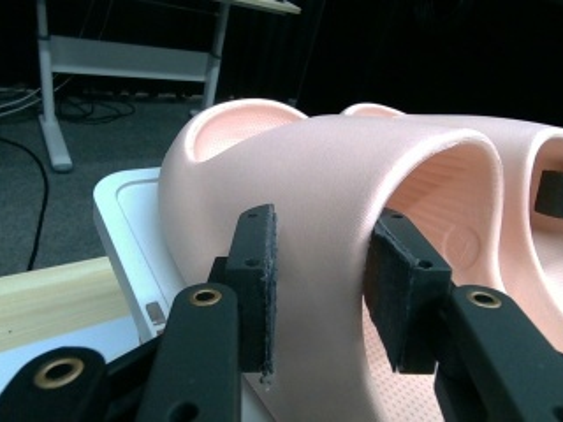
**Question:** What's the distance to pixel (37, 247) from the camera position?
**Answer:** Approximately 118.3 cm.

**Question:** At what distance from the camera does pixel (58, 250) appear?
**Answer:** The camera is 119.4 cm from pixel (58, 250).

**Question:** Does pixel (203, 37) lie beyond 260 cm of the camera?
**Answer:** No

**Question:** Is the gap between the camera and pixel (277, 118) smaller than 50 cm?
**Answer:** Yes

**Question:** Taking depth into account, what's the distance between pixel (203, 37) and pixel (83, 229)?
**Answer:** Best guess: 114.4 cm.

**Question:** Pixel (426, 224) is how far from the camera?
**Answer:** 15.5 cm or so.

